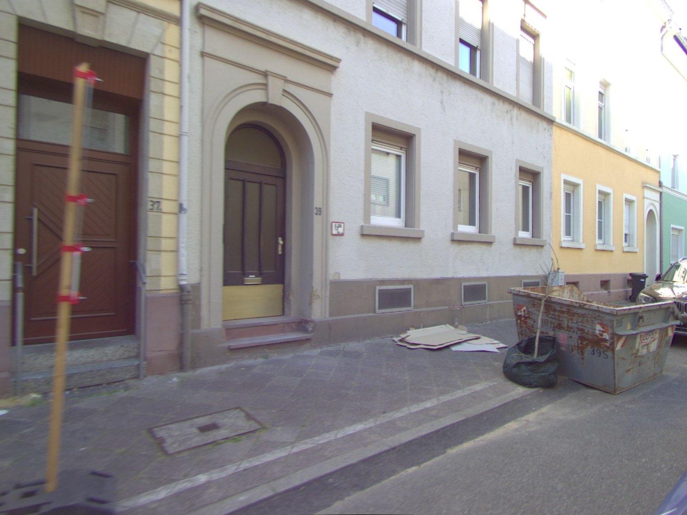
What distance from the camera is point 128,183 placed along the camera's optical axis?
534cm

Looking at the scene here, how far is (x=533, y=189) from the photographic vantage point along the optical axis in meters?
10.5

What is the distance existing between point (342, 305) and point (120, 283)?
2.95 m

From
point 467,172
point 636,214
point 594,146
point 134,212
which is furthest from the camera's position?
point 636,214

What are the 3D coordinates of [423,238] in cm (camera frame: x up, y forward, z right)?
(33, 770, 146)

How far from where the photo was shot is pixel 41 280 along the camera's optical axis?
4.85 metres

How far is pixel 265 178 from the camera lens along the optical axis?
20.7 ft

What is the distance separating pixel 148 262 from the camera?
4.87m

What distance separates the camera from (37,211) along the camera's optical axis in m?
4.79

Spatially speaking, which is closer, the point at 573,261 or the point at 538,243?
the point at 538,243

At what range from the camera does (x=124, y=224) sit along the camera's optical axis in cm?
533

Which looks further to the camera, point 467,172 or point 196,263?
point 467,172

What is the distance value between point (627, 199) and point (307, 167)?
12.6 meters

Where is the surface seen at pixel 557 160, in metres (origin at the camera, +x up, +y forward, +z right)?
(2.45, 10.91, 5.63)

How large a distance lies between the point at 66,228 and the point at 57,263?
1.25 ft

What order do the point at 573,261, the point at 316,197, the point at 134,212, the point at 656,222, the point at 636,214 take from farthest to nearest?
1. the point at 656,222
2. the point at 636,214
3. the point at 573,261
4. the point at 316,197
5. the point at 134,212

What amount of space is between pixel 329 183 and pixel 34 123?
354cm

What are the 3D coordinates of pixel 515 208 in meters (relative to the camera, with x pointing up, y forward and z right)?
(1.08, 9.63, 3.98)

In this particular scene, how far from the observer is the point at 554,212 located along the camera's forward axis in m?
10.8

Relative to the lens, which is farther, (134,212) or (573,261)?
(573,261)

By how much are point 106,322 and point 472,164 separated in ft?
23.4

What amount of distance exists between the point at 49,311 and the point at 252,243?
2.47m

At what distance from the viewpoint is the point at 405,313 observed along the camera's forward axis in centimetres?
728
